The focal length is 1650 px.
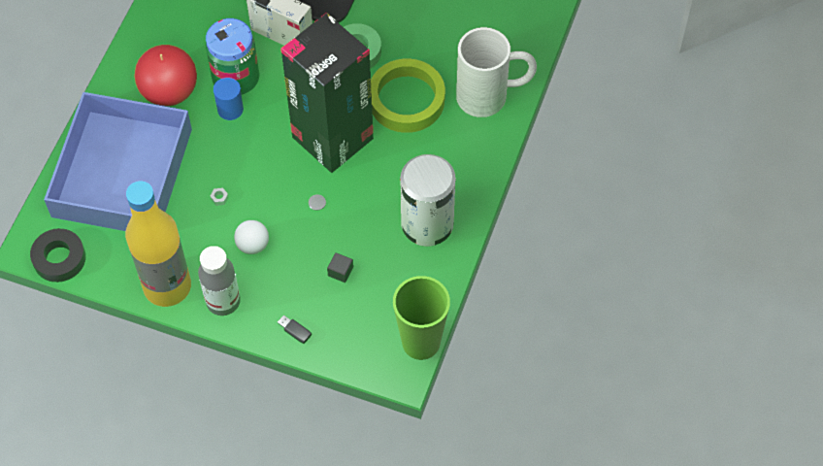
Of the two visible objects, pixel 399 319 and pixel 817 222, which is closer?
pixel 399 319

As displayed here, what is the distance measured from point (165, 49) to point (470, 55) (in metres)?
0.393

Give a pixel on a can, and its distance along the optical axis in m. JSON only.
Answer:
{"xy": [427, 200], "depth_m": 1.964}

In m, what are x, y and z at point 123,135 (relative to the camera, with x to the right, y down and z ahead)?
(-0.374, -0.127, 2.144)

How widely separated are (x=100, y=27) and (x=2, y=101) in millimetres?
243

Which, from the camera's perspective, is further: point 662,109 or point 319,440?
point 662,109

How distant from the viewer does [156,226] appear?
6.187ft

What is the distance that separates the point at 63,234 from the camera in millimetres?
2057

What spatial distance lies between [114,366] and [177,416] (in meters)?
0.151

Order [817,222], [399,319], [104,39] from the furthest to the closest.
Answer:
[104,39] > [817,222] > [399,319]

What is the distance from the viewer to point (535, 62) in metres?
2.111

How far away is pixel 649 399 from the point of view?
112.49 inches

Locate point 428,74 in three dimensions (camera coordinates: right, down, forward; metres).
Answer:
(0.022, -0.208, 2.163)

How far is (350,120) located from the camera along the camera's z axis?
2.056 m

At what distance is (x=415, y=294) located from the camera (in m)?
1.949

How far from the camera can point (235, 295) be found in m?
2.000

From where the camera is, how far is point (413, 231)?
6.691 feet

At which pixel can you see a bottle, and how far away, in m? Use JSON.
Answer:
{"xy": [218, 282], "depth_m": 1.950}

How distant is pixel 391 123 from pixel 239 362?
2.904 ft
